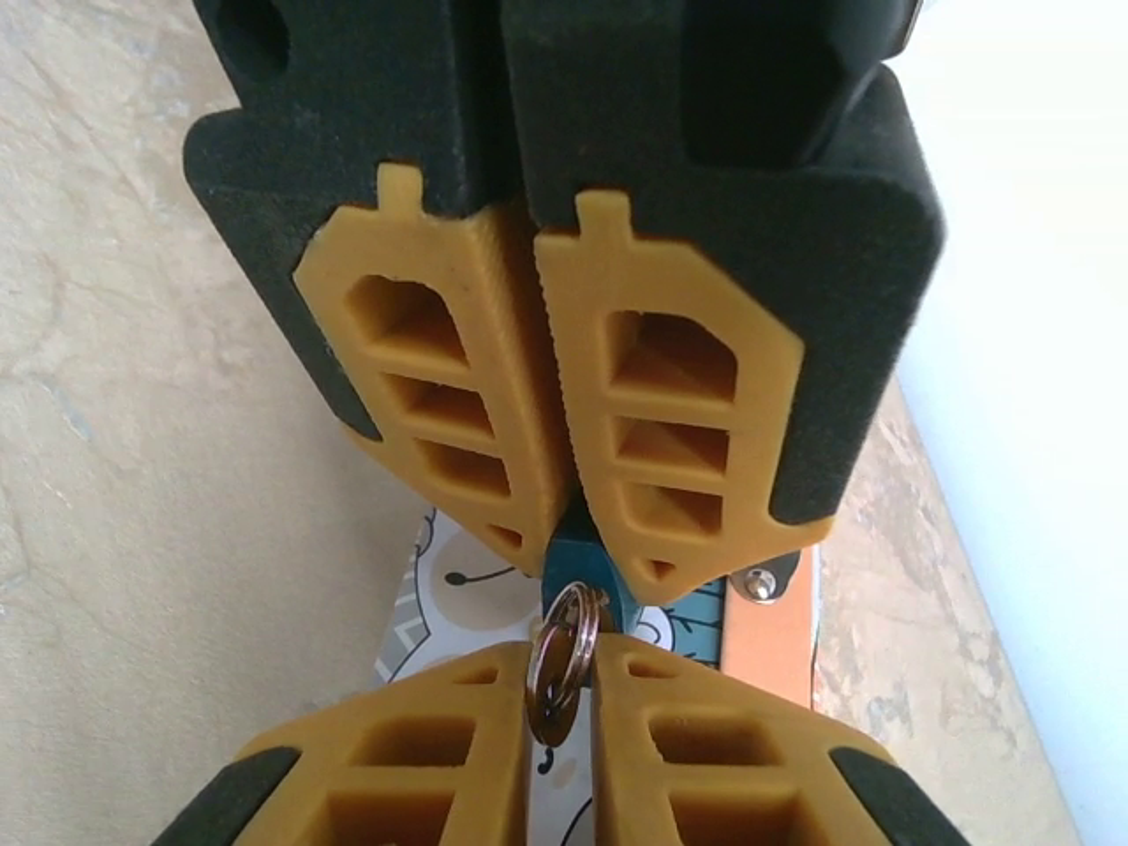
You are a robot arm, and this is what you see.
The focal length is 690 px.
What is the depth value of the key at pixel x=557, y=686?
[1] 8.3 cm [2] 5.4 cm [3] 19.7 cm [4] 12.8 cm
[1] 8.3 cm

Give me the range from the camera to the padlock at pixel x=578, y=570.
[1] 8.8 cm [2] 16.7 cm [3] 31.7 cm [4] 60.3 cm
[1] 8.8 cm

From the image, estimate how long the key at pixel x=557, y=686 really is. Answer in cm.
1.9 cm

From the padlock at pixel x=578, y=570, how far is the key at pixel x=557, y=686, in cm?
1.4 cm

